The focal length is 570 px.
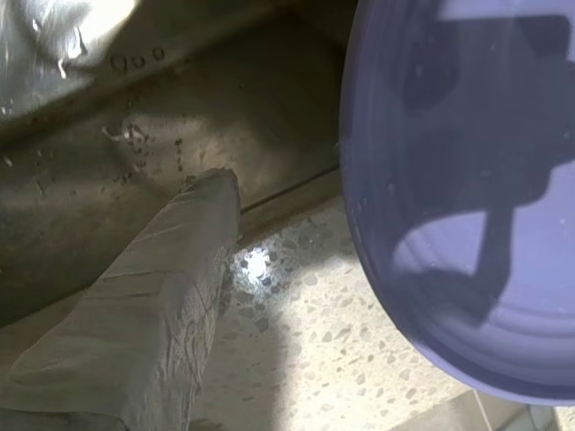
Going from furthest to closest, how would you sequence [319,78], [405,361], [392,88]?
[319,78] > [405,361] > [392,88]

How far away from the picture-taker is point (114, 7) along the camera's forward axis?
32.5cm

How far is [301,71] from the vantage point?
1.076 ft

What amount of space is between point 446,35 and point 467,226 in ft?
0.16

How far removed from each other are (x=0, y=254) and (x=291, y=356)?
247 mm

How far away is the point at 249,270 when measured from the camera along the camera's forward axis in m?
0.17

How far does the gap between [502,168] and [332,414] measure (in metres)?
0.10

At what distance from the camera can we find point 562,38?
128 mm

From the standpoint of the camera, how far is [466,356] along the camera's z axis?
0.15 metres

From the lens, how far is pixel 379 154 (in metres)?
0.12

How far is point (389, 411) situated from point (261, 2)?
9.24 inches

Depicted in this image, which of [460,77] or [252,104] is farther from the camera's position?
[252,104]

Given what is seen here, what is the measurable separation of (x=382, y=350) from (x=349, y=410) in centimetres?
2.7

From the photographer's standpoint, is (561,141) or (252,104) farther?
(252,104)

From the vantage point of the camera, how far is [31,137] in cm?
34.6

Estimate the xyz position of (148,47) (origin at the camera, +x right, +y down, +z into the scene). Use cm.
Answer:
(-7.4, -9.2, 33.3)

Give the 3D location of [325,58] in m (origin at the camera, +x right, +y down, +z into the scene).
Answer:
(0.023, -0.088, 0.325)

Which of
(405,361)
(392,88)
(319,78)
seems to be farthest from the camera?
(319,78)

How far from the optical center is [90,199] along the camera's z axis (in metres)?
0.35

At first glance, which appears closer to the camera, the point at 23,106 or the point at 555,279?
the point at 555,279

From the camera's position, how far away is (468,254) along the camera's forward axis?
14.7 cm

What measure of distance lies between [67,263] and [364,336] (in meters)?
0.23

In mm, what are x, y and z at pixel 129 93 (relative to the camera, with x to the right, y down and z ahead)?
(-85, -68, 339)
